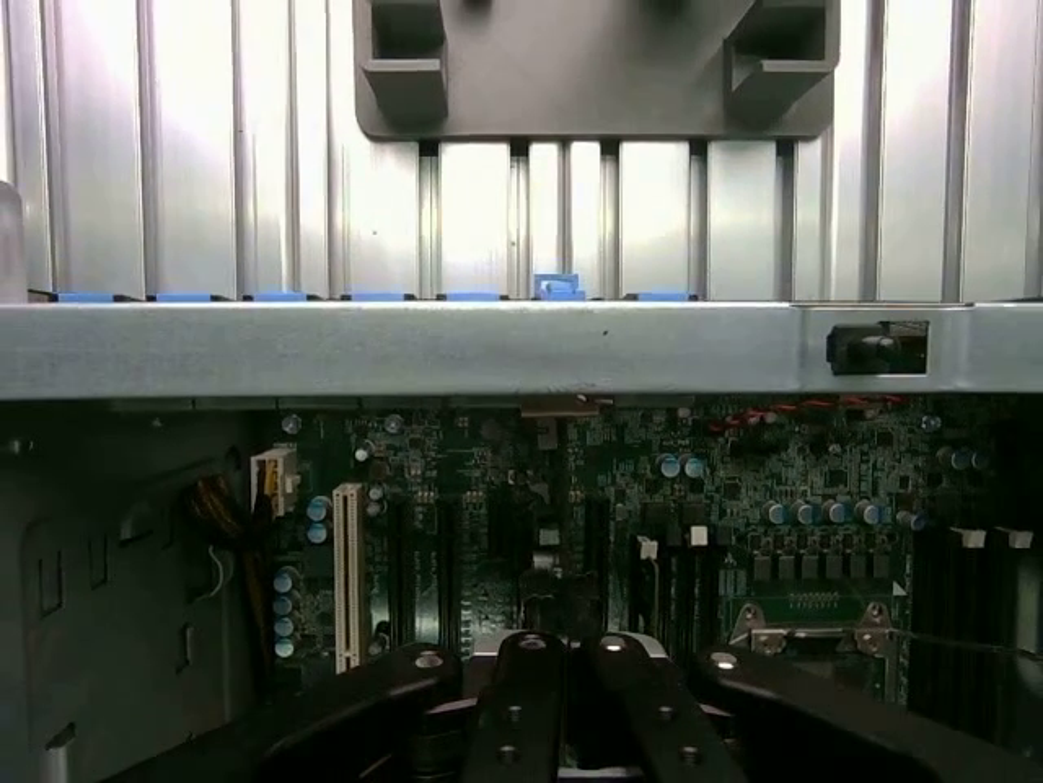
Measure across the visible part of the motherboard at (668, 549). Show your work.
True size ≈ 27.3 cm
Endpoints: (274, 549), (913, 549)
Size in the image = 913 - 274 = 639 px
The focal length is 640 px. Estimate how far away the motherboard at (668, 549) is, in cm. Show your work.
Depth = focal length · true size / size in the image = 640 · 27.3 / 639 = 27.3 cm
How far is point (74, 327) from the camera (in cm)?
11.2
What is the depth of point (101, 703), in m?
0.164
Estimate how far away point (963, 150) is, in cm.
28.9
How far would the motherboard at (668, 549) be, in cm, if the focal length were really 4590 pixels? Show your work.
Depth = focal length · true size / size in the image = 4590 · 27.3 / 639 = 196.1 cm
